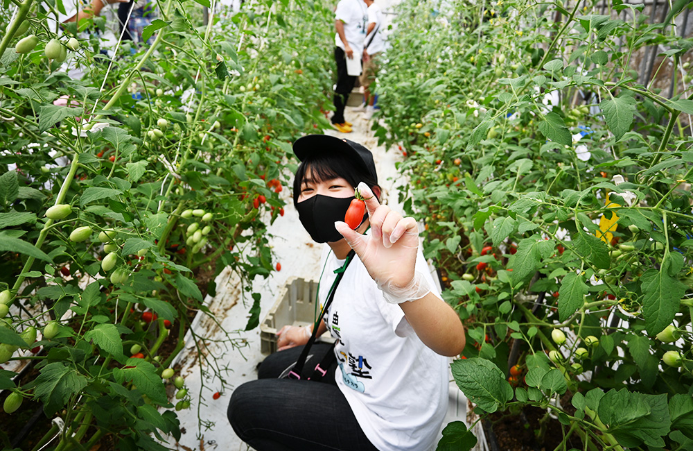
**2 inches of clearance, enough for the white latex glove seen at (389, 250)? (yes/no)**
No.

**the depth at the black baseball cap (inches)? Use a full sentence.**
The range from the camera to the black baseball cap is 41.1 inches.

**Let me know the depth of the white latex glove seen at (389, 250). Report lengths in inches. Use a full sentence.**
From the viewpoint of this photo, the white latex glove seen at (389, 250) is 31.7 inches away.

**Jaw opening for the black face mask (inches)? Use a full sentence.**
The span of the black face mask from edge to edge is 4.6 inches.

